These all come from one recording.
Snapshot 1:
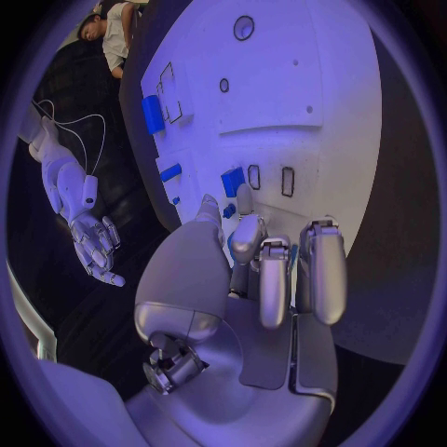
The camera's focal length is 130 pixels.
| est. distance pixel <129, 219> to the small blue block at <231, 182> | 119 centimeters |
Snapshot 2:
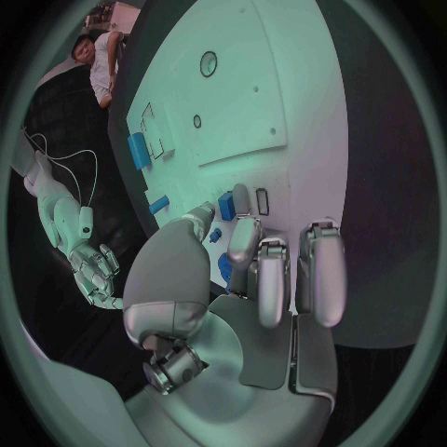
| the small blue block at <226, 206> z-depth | 13 centimeters |
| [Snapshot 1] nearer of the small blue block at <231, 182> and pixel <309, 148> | pixel <309, 148> |
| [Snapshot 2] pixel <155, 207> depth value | 21 centimeters |
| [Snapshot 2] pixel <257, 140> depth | 10 centimeters |
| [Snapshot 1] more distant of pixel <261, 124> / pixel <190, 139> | pixel <190, 139> |
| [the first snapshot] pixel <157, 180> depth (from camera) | 37 centimeters |
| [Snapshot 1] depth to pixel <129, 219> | 94 centimeters |
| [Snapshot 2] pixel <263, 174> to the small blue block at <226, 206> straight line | 4 centimeters |
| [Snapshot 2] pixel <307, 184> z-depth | 10 centimeters |
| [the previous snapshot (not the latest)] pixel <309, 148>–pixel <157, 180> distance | 42 centimeters |
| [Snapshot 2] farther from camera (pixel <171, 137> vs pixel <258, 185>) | pixel <171, 137> |
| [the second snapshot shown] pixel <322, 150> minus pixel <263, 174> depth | -3 centimeters |
